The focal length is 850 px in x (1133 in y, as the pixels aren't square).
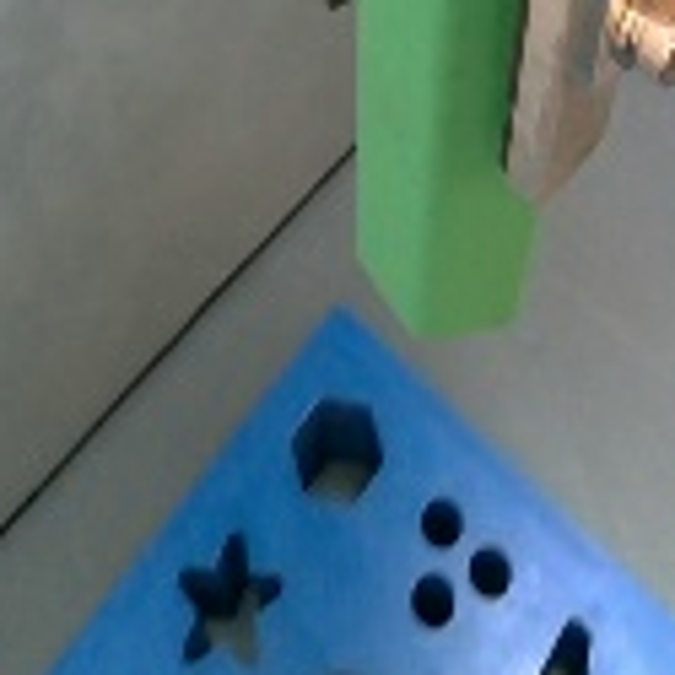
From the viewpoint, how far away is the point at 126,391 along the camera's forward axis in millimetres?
476

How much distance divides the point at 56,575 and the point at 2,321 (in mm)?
98

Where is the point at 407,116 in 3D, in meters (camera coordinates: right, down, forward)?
(0.013, -0.030, 0.151)

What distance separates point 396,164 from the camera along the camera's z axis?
161mm

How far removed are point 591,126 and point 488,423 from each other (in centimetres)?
32.1

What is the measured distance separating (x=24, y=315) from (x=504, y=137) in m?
0.347

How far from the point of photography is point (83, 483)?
45.6 centimetres

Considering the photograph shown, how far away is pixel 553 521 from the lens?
37.6cm

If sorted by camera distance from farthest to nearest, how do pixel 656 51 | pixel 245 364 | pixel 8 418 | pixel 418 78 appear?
pixel 245 364
pixel 8 418
pixel 418 78
pixel 656 51

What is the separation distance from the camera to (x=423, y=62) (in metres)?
0.140

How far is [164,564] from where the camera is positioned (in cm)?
38.3

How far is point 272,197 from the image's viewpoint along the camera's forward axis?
0.507 m

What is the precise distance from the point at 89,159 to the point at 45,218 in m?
0.032

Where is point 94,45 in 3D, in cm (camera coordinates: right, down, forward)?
(-12.8, -11.6, 44.7)

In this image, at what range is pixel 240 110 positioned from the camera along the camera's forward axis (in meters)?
0.491

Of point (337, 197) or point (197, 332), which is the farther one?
point (337, 197)

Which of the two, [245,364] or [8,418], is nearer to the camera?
[8,418]

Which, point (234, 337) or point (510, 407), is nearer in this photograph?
point (510, 407)

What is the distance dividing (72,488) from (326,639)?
0.543 ft

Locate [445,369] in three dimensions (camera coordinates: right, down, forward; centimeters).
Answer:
(6.0, 1.3, 46.9)

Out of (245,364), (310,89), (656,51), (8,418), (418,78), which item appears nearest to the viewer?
(656,51)

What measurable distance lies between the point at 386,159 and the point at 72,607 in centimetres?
32.3

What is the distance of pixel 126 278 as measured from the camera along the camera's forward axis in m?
0.466
